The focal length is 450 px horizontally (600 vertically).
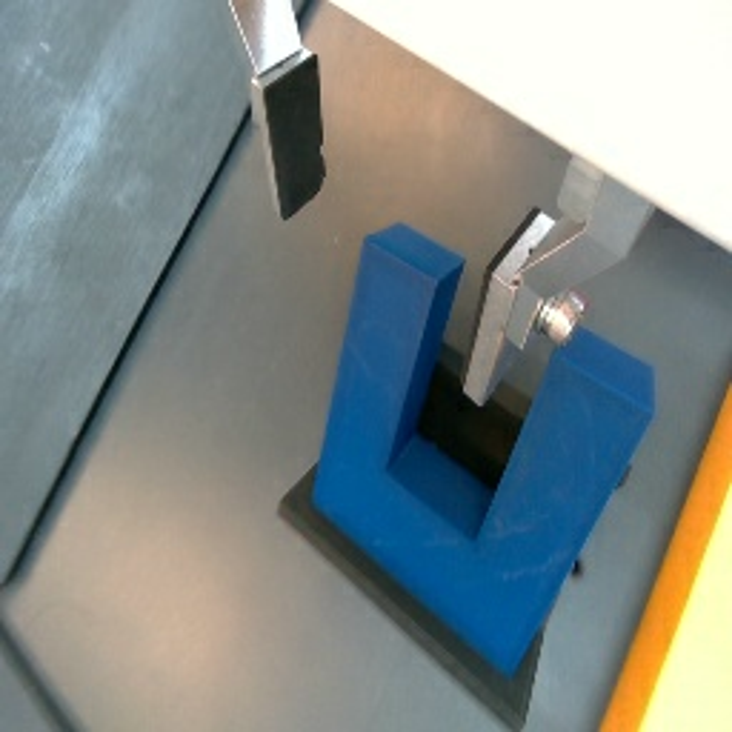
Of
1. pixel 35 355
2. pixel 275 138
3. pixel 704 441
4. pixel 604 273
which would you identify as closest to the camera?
pixel 275 138

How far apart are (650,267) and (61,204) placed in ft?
1.08

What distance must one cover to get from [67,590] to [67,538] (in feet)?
0.07

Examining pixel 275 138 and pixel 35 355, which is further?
pixel 35 355

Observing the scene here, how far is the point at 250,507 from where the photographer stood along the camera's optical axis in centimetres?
24.9

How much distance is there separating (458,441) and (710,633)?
0.330 ft

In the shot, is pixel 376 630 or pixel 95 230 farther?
pixel 95 230

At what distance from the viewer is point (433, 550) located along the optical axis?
17.8 cm

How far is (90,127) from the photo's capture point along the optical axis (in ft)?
0.87

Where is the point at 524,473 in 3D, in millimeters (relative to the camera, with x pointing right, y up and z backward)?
(56, -27, -149)

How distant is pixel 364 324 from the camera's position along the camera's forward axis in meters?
0.17

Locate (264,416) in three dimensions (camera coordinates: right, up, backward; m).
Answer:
(-0.054, -0.022, -0.258)

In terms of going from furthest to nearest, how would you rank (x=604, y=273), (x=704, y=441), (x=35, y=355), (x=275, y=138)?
(x=35, y=355), (x=604, y=273), (x=704, y=441), (x=275, y=138)

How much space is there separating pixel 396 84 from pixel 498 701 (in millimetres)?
260

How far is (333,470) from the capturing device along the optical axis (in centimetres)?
19.6

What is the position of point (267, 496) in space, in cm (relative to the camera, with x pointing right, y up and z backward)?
(-5.0, -5.5, -24.8)

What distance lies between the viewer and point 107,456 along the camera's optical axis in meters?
0.28

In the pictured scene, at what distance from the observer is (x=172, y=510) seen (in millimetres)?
260

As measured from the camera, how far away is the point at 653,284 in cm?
22.1

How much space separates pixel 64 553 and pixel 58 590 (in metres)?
0.02

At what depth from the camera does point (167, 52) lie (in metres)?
0.28

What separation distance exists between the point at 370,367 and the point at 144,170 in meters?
0.20

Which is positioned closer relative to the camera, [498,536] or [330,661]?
[498,536]
